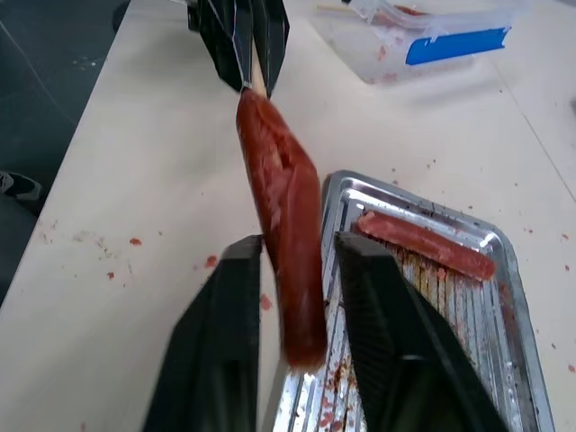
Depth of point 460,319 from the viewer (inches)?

8.2 in

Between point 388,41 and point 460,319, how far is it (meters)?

0.233 m

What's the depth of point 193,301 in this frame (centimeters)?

7.4 cm

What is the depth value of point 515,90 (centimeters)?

39.2 cm

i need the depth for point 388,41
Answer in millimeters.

304 mm

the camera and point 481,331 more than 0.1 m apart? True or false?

true

